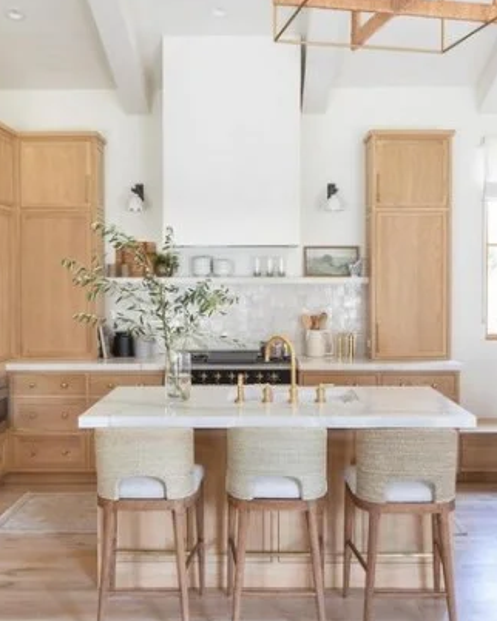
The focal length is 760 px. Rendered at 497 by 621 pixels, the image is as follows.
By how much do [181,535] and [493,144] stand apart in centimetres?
455

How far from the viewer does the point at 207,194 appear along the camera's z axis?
5878mm

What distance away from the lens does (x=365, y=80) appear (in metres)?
6.31

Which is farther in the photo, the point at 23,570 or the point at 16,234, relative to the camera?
the point at 16,234

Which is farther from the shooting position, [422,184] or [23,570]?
[422,184]

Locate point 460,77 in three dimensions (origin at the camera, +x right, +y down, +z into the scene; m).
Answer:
(1.72, -1.88, 6.25)

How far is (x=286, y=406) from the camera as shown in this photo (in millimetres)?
3494

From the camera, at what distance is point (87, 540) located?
4345 mm

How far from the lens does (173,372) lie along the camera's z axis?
3647 millimetres

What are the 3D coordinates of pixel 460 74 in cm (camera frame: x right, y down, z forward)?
(171, -189, 622)

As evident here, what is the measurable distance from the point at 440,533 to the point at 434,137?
3.70m

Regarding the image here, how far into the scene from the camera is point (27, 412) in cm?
570

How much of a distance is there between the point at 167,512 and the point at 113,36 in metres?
3.45

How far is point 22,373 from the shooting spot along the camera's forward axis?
5.69 metres

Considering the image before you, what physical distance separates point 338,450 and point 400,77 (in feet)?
12.3

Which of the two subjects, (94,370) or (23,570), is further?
(94,370)

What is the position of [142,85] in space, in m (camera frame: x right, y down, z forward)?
(-0.82, -1.75, 6.06)

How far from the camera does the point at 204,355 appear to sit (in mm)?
6002

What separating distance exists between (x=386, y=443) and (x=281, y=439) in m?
0.42

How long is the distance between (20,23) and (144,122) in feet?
4.07

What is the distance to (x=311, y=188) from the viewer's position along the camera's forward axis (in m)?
6.38
